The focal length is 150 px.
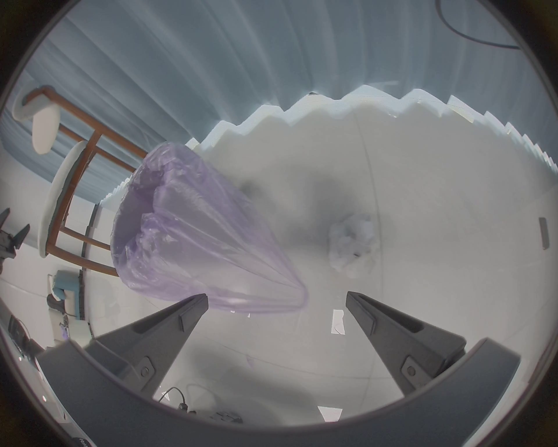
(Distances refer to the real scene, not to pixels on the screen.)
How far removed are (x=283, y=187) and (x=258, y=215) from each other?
3.71 inches

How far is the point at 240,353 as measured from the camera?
27.4 centimetres

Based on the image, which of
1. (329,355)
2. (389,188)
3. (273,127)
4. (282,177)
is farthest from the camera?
(273,127)

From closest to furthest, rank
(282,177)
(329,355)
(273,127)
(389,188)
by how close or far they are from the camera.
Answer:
(329,355) < (389,188) < (282,177) < (273,127)

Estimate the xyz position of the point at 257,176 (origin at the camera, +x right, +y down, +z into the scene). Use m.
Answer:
(-0.062, -0.137, 0.421)

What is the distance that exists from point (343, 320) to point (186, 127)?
0.773 meters

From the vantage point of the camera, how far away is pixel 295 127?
1.424ft

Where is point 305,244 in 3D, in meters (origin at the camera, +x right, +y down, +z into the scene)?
(0.055, 0.042, 0.306)

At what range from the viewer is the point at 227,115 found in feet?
1.611

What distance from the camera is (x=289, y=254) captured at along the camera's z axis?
310mm

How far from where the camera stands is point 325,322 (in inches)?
9.44

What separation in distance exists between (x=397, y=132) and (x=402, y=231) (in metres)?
0.271

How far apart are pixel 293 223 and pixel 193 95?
0.604 metres

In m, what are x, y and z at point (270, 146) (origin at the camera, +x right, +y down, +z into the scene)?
(-0.026, -0.244, 0.443)

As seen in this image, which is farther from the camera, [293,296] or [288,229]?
[288,229]

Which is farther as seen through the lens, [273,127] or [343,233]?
[273,127]

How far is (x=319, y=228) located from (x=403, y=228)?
17.0cm

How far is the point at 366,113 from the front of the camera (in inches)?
13.66

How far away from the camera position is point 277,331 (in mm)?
265

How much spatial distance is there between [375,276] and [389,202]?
0.150 metres

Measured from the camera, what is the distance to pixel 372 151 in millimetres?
312

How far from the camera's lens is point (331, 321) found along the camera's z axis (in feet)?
0.776

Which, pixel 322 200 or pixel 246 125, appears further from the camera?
pixel 246 125
